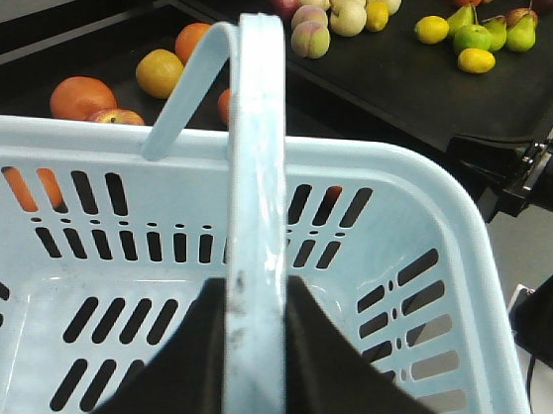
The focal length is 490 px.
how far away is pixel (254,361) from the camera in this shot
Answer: approx. 0.098 meters
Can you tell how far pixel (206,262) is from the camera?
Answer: approx. 0.351 meters
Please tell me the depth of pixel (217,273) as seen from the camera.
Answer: approx. 0.365 meters
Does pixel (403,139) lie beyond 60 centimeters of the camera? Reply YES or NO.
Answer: YES
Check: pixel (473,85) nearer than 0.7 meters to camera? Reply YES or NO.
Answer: NO
